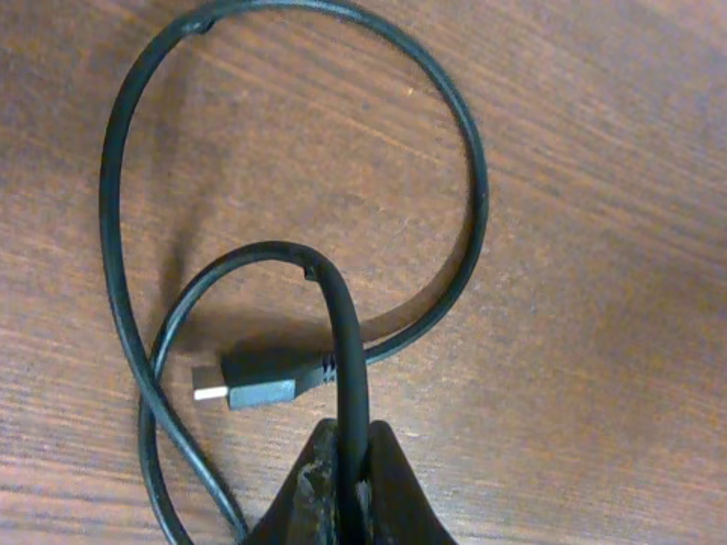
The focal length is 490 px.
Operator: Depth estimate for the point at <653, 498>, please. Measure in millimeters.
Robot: The camera is 219 millimeters from the point at <653, 498>.
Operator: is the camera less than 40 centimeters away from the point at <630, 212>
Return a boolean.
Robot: True
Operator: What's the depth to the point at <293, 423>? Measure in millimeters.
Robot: It's about 174 millimeters away.
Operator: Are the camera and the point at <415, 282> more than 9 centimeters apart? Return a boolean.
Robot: True
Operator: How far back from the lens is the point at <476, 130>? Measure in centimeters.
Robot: Its depth is about 19.3 centimeters.
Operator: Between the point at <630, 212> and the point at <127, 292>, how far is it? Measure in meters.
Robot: My estimate is 0.206 meters.
